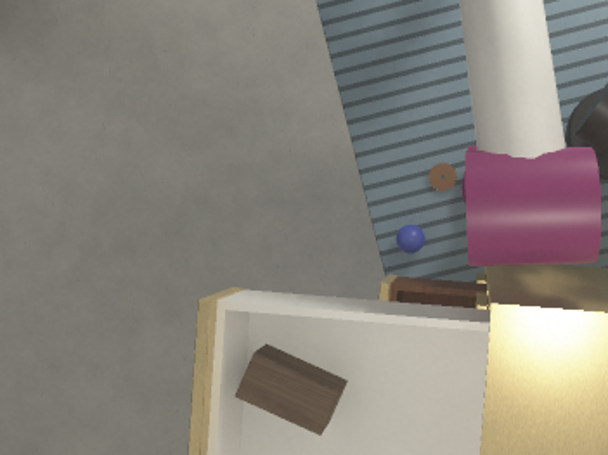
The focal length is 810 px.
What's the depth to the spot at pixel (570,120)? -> Its depth is about 112.6 centimeters.
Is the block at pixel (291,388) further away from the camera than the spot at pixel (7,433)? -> no
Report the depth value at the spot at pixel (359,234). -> Roughly 195.4 centimeters from the viewpoint.
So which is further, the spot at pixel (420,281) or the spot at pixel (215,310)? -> I think the spot at pixel (420,281).
